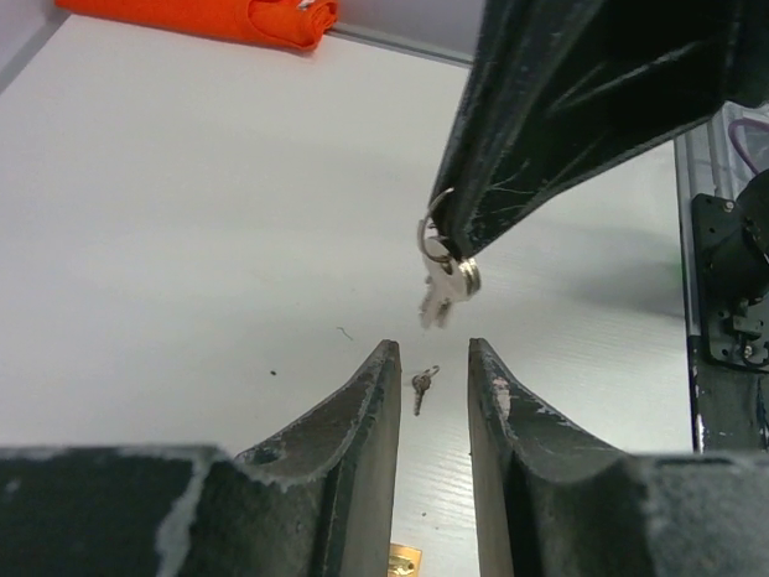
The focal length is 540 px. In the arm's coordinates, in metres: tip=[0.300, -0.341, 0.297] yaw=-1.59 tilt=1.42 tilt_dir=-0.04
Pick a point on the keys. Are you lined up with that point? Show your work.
Keys: at (448, 277)
Where the gripper would land, going straight down: (402, 503)
Offset right in the picture ≈ 0.003 m
Offset up in the picture ≈ 0.011 m
Picture right, in the arm's axes = (cos(yaw), sin(yaw)) = (cos(-1.59), sin(-1.59)) = (-0.019, -1.000)
Picture up, in the arm's axes = (-sin(yaw), cos(yaw)) = (1.000, -0.019)
Move = offset right · picture right + offset up · picture up = 0.003 · (-0.019, -1.000) + 0.011 · (1.000, -0.019) = (0.011, -0.003) m
New position = tip + move = (0.300, -0.341) + (0.011, -0.003) = (0.311, -0.344) m
Distance to move = √(0.011² + (-0.003)²) = 0.011 m
Lined up (within 0.02 m)? 0.011 < 0.02, so yes
